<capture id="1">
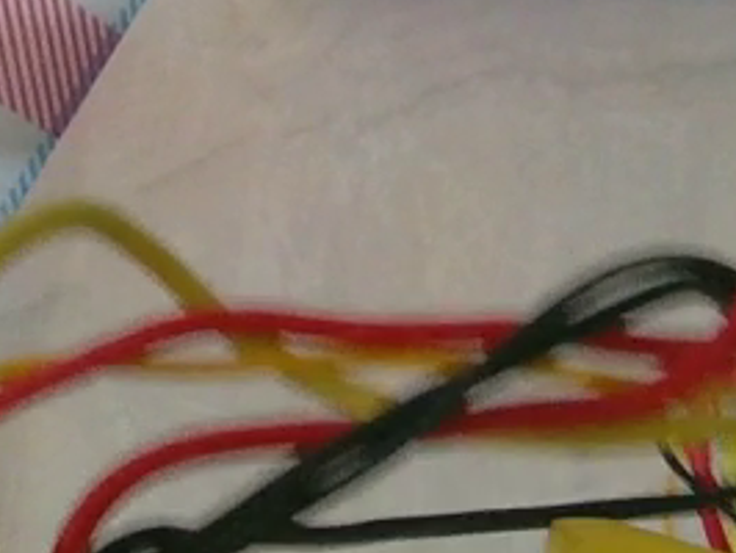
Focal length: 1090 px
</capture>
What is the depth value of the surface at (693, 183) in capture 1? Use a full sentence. The picture puts the surface at (693, 183) in capture 1 at a depth of 37 cm.
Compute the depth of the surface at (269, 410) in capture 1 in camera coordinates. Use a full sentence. The depth of the surface at (269, 410) in capture 1 is 45 cm.
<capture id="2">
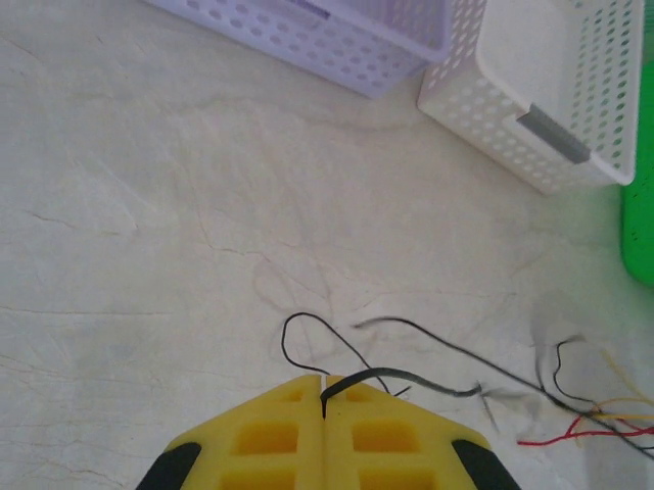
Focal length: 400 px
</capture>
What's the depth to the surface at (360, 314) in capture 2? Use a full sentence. In camera coordinates, the surface at (360, 314) in capture 2 has a depth of 31 cm.
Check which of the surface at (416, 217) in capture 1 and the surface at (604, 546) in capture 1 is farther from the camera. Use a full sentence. Of the surface at (416, 217) in capture 1 and the surface at (604, 546) in capture 1, the one farther from the camera is the surface at (416, 217) in capture 1.
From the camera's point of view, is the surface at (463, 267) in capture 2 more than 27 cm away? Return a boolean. true
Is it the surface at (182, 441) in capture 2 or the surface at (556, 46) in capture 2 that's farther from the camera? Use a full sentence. Comparing the surface at (556, 46) in capture 2 and the surface at (182, 441) in capture 2, the more distant object is the surface at (556, 46) in capture 2.
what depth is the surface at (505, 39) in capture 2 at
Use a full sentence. The surface at (505, 39) in capture 2 sits 45 cm from the camera.
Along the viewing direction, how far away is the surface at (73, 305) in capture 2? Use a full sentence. The distance between the lens and the surface at (73, 305) in capture 2 is 23 cm.
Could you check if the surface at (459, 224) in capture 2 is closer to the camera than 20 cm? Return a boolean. false
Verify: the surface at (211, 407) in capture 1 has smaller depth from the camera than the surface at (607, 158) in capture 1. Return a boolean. false
